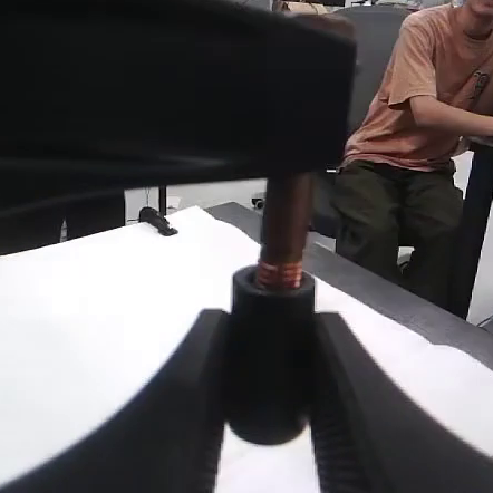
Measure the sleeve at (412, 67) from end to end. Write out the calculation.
Actual span ≈ 21.9 cm
Opposite edges: (412, 19), (412, 96)
Span in pixels = 96 - 19 = 77 px
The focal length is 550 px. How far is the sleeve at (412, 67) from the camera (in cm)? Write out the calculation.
Distance from the camera = focal length · actual span / span in pixels = 550 · 21.9 / 77 = 156.4 cm
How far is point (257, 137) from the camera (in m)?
0.087
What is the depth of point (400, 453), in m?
0.068
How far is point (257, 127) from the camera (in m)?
0.087
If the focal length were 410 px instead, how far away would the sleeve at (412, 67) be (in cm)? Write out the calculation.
Distance from the camera = focal length · actual span / span in pixels = 410 · 21.9 / 77 = 116.6 cm
